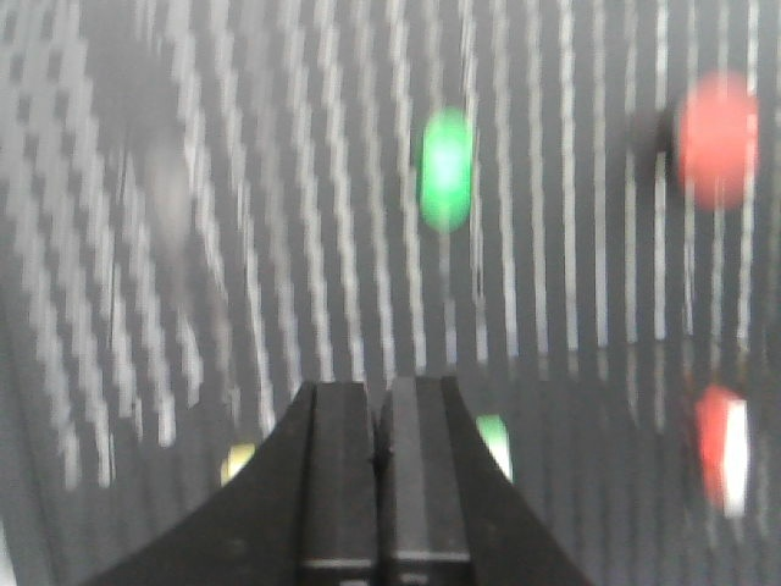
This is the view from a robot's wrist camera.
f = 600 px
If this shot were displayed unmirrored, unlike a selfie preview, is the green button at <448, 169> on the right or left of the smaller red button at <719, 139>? Left
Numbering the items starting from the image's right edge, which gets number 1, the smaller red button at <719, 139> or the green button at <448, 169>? The smaller red button
